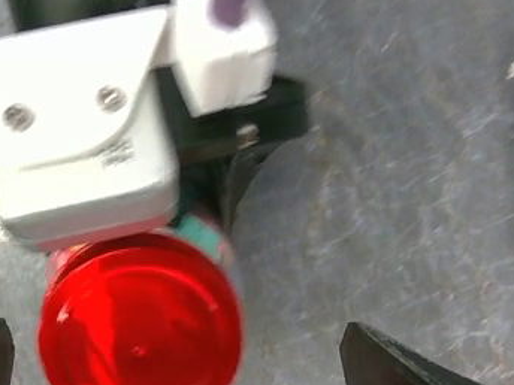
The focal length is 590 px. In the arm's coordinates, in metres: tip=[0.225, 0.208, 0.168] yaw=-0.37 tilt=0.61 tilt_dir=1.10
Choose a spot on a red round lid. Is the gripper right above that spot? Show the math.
Red round lid: at (139, 326)
Spot straight below the gripper: (173, 309)
Gap right in the image ≈ -0.010 m
Gap up in the image ≈ -0.005 m
Image right, in the arm's axes = (cos(yaw), sin(yaw)) = (cos(-0.37), sin(-0.37)) = (0.932, -0.362)
Image up, in the arm's axes = (-sin(yaw), cos(yaw)) = (0.362, 0.932)
Move = gap right · image right + gap up · image up = -0.010 · (0.932, -0.362) + (-0.005) · (0.362, 0.932) = (-0.011, -0.001) m
Target = tip + move = (0.225, 0.208) + (-0.011, -0.001) = (0.214, 0.207) m
Distance to move = √((-0.011)² + (-0.001)²) = 0.011 m
Lined up (within 0.02 m)? 0.011 < 0.02, so yes
